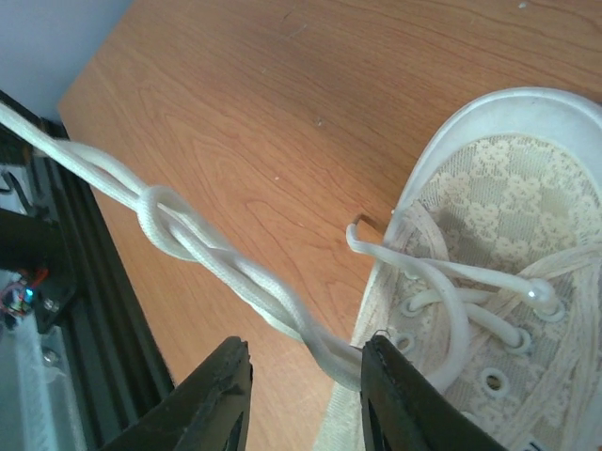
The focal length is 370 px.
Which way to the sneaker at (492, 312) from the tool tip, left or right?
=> Going by the photo, right.
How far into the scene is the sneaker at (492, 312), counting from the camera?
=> Roughly 123 mm.
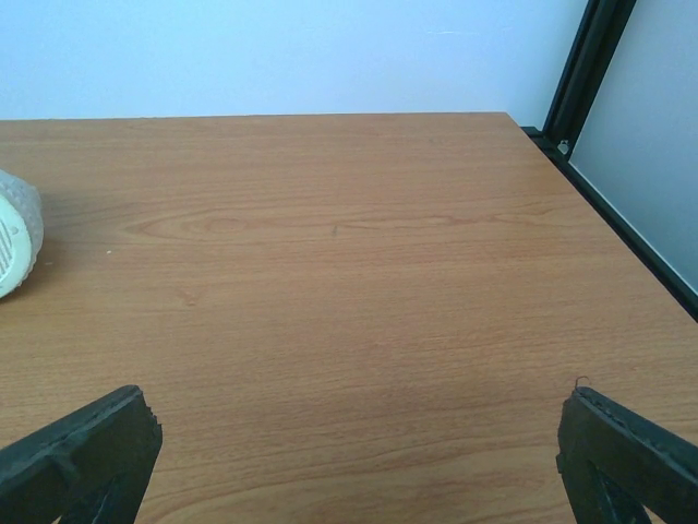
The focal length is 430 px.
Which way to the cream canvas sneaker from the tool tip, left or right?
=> Going by the photo, left.
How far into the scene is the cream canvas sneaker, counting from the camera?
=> Roughly 223 mm.
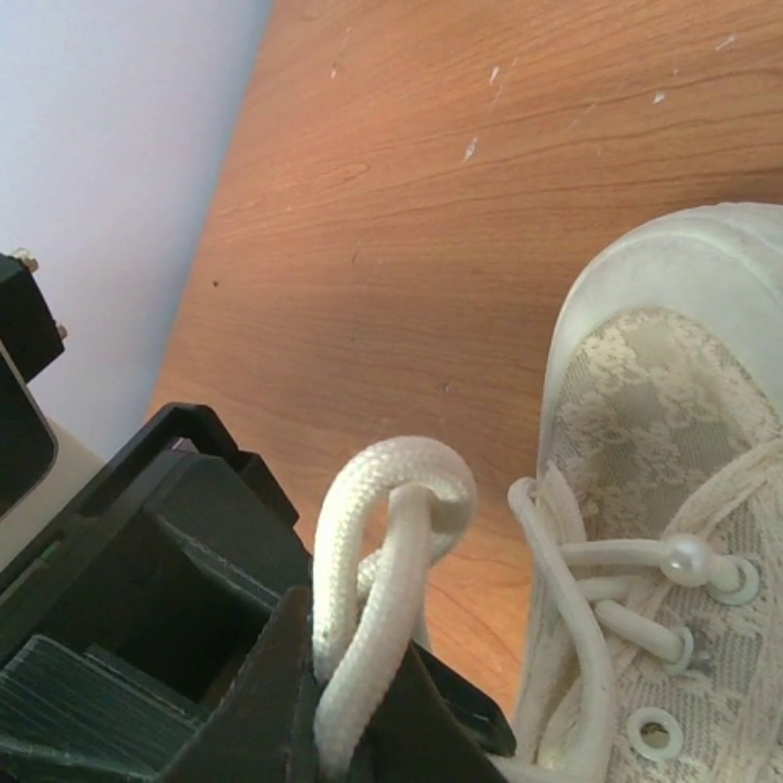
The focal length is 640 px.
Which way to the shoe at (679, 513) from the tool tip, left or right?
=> Going by the photo, right.
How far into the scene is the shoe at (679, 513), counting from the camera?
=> Roughly 133 mm.
